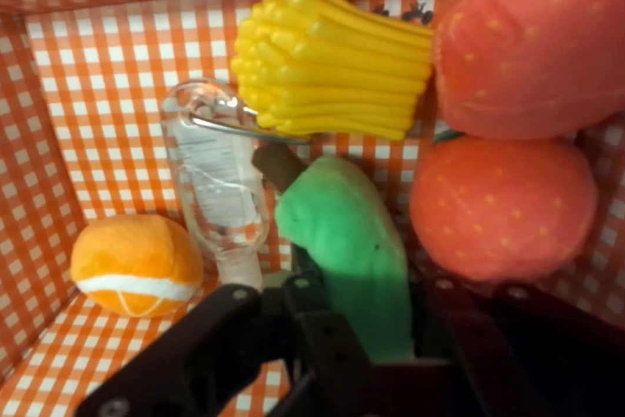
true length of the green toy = 0.081 m.
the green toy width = 0.032 m.
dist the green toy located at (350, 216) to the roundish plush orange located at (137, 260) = 0.091 m.
